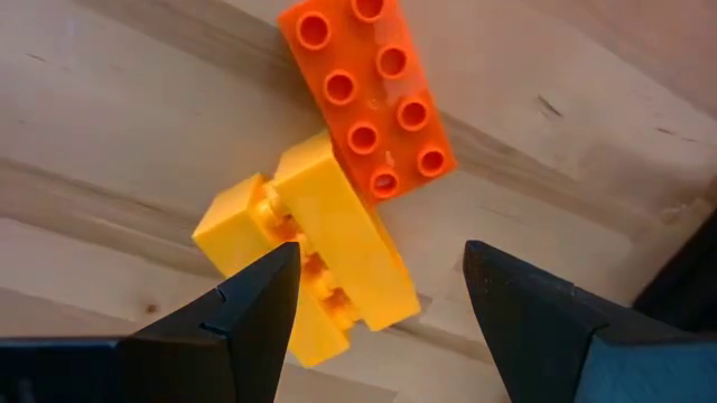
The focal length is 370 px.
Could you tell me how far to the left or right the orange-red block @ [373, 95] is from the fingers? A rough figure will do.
left 6 mm
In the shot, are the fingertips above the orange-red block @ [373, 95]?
no
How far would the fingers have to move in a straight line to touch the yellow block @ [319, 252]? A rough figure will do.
22 mm
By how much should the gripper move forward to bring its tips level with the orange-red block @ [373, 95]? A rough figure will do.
9 mm
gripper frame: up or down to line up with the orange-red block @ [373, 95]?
up
